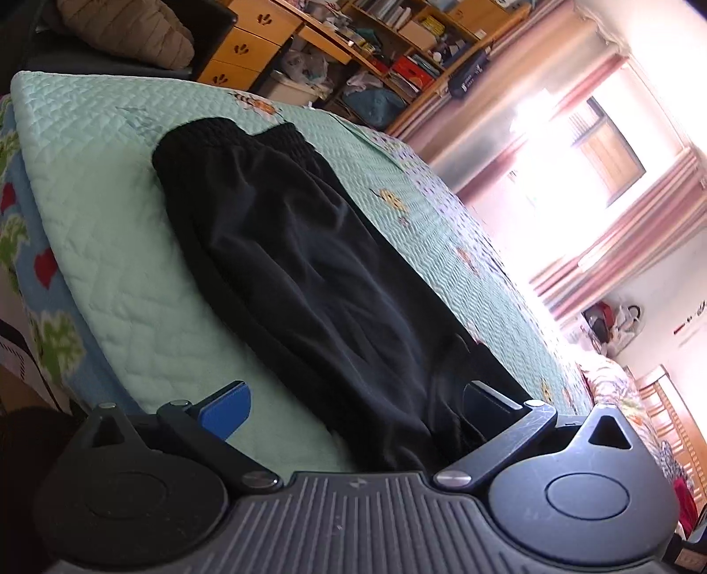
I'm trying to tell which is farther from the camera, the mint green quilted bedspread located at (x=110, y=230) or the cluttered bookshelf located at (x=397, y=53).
The cluttered bookshelf.
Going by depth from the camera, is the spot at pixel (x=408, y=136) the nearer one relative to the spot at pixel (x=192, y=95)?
No.
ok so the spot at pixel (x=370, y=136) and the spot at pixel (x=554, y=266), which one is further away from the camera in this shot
The spot at pixel (x=554, y=266).
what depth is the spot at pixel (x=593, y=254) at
215 centimeters.
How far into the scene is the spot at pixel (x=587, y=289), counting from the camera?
221 centimeters.
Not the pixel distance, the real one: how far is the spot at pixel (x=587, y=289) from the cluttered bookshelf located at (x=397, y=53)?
231 centimeters.
